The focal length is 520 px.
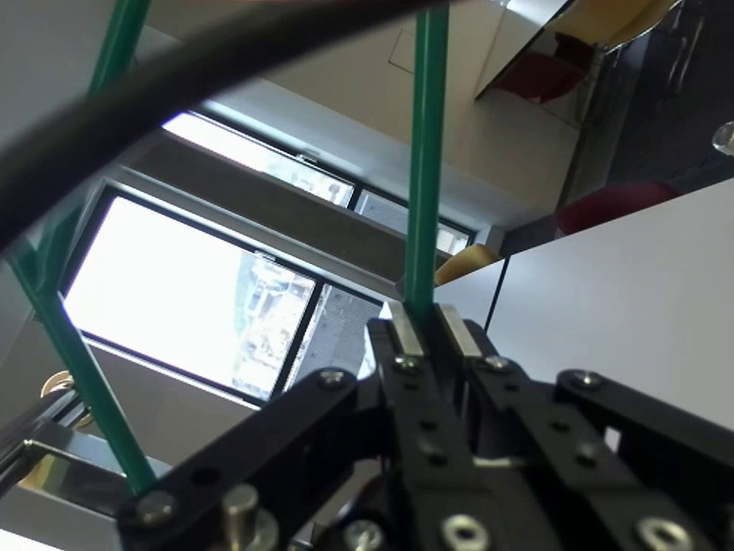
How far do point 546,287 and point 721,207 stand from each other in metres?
0.56

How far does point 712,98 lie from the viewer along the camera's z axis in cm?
225.8

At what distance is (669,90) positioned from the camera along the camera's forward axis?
254.5 cm

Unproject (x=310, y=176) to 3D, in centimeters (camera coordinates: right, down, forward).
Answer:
(-37.0, -64.5, 338.5)

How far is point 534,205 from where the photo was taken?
116.79 inches

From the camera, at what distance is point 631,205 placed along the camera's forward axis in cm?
151.8

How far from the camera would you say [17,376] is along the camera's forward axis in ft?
8.48

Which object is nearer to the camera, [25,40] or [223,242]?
[25,40]

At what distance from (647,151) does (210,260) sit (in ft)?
7.93

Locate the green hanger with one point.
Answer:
[425,154]

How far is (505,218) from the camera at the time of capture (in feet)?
10.51

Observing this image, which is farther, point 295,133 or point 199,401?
point 295,133

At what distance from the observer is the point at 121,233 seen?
124.08 inches

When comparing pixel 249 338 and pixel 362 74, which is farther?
pixel 249 338

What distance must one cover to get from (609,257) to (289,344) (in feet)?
7.39

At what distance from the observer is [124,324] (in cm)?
309.1

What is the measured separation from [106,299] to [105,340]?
249 millimetres

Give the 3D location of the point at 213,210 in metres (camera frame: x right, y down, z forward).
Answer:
(-0.928, -0.391, 3.089)
